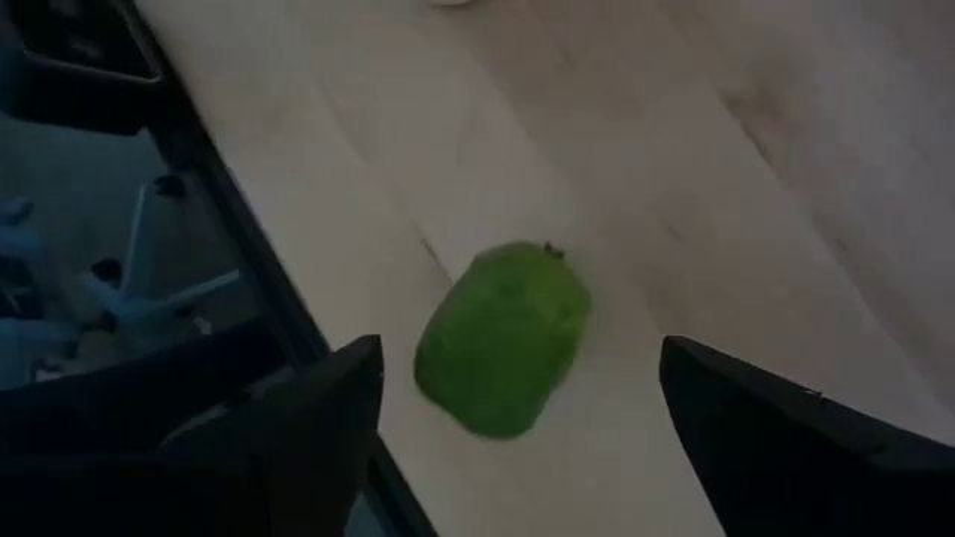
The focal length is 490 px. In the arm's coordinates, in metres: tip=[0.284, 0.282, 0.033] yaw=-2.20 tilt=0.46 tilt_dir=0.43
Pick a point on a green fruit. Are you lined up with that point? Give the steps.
Green fruit: pixel (503, 337)
Going straight down, the gripper lands at: (537, 346)
Gap right in the image ≈ -0.008 m
Gap up in the image ≈ 0.001 m
Image right, in the arm's axes = (cos(yaw), sin(yaw)) = (cos(-2.20), sin(-2.20)) = (-0.589, -0.808)
Image up, in the arm's axes = (-sin(yaw), cos(yaw)) = (0.808, -0.589)
Move = gap right · image right + gap up · image up = -0.008 · (-0.589, -0.808) + 0.001 · (0.808, -0.589) = (0.006, 0.006) m
Target = tip + move = (0.284, 0.282) + (0.006, 0.006) = (0.290, 0.288) m
Length of the move = √(0.006² + 0.006²) = 0.008 m
Lined up (within 0.02 m)? 0.008 < 0.02, so yes
